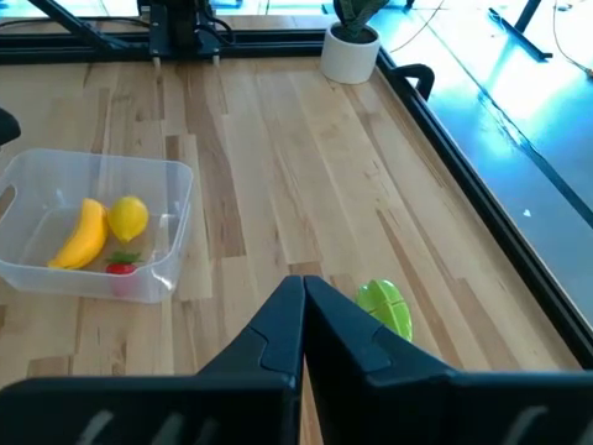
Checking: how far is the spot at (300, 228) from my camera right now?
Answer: 50.2 centimeters, roughly.
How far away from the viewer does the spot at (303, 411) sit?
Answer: 36.4 centimeters or so.
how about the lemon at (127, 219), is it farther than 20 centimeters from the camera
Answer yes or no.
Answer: Yes
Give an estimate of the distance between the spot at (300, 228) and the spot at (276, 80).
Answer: Around 33.2 centimeters.
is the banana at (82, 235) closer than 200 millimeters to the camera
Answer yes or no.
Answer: No
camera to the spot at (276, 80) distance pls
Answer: Around 70.8 centimeters.
